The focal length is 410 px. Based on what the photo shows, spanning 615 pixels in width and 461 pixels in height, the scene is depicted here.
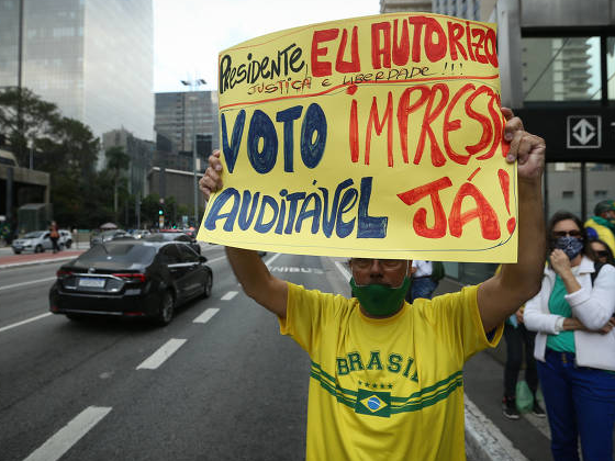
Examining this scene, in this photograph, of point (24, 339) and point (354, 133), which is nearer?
point (354, 133)

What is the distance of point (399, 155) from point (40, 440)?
3.64m

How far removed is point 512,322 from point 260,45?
132 inches

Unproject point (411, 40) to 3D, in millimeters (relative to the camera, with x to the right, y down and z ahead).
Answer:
(375, -697, 1496)

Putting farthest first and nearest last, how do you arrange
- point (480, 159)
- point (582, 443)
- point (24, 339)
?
point (24, 339) > point (582, 443) > point (480, 159)

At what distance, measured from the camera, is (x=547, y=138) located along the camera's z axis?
5.28m

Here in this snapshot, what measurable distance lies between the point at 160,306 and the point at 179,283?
1133mm

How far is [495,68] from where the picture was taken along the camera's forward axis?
148cm

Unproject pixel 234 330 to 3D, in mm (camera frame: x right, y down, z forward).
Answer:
(-1314, 1782, 7224)

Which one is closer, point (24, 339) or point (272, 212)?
point (272, 212)

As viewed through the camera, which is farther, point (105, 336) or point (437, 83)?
point (105, 336)

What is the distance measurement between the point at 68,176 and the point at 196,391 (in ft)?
214

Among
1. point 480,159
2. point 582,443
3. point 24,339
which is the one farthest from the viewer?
point 24,339

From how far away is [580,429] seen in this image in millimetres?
2371

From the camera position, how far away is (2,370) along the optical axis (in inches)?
188

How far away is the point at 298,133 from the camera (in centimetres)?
161

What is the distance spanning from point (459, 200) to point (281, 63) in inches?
34.7

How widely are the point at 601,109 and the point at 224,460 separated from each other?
18.8 ft

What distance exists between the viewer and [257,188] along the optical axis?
5.41ft

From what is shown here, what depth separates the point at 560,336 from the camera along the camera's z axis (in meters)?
2.55

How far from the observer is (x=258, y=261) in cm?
176

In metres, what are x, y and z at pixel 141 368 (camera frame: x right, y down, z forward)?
(-2.11, 1.74, 5.07)

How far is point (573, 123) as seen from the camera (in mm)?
5240
